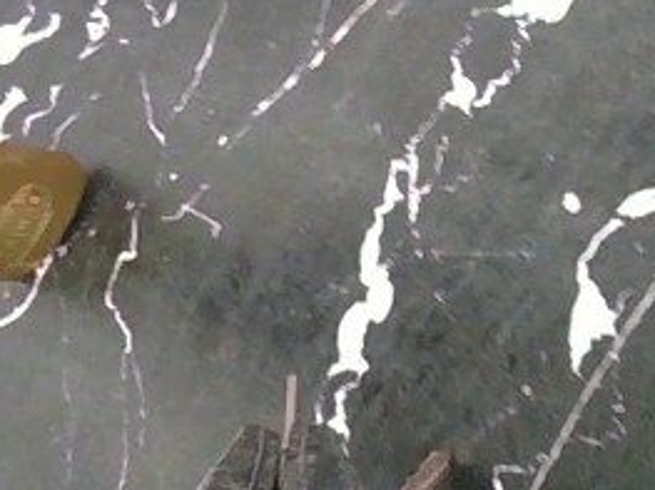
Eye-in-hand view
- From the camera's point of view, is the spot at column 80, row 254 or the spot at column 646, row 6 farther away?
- The spot at column 80, row 254 is further away.
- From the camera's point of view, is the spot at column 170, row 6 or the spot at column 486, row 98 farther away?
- The spot at column 170, row 6 is further away.
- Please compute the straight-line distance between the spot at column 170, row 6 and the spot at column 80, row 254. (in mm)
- My estimate is 53 mm.
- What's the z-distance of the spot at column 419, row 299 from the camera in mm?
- 179 mm from the camera.
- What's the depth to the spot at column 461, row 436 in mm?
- Roughly 170 mm.
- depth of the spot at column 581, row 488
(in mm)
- The depth is 159 mm.
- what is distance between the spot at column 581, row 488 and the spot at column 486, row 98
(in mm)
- ~65 mm
